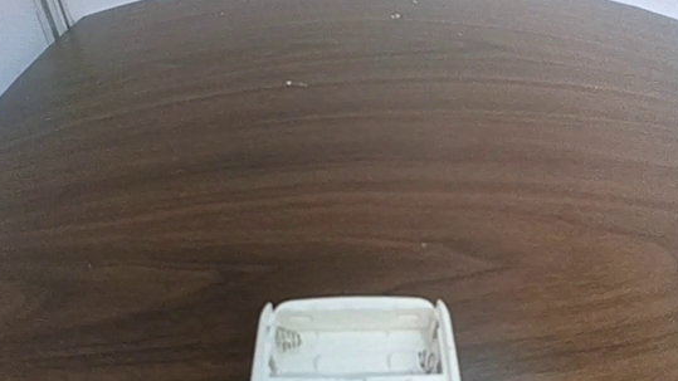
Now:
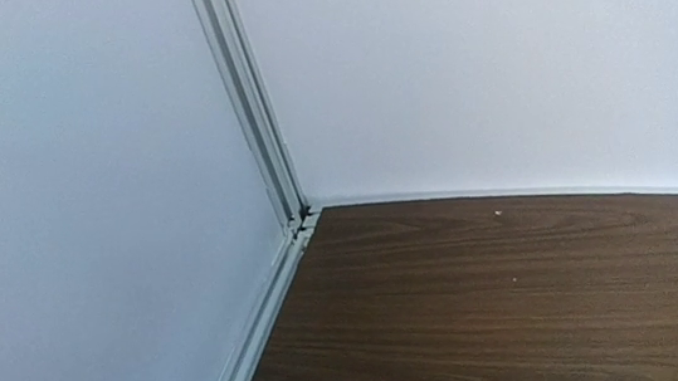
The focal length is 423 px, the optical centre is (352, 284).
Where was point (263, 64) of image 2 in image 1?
out of view
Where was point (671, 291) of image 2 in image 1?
[382, 7]
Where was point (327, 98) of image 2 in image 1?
out of view
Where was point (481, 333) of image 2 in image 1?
[176, 44]
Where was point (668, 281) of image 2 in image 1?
[382, 3]
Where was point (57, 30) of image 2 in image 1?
out of view
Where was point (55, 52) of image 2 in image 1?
out of view
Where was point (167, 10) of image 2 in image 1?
out of view
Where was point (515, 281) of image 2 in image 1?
[222, 15]
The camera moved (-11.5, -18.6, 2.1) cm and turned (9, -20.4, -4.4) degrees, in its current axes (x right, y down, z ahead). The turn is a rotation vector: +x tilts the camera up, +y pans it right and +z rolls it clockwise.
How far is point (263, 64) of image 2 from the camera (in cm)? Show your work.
Same point in image 1: out of view, so can't triangulate
Depth ≈ 42.2 cm
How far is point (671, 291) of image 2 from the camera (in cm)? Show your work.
Same point in image 1: (382, 7)
Lens distortion: too large to triangulate
Depth ≈ 28.8 cm
